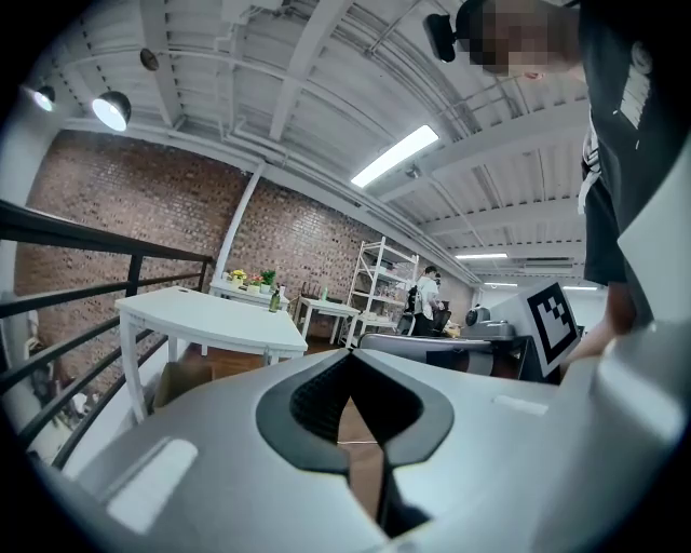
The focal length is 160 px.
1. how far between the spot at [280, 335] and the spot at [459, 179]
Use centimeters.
The spot at [280, 335] and the spot at [459, 179] are 273.3 cm apart.
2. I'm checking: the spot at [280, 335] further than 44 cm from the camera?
Yes
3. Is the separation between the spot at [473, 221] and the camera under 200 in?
Yes
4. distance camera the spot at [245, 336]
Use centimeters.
Relative to the camera, the spot at [245, 336] sits at a depth of 51.3 cm.
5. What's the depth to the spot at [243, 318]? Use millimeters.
The spot at [243, 318] sits 696 mm from the camera.
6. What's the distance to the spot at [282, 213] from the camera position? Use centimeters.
From the viewpoint of this photo, the spot at [282, 213] is 220.2 cm away.
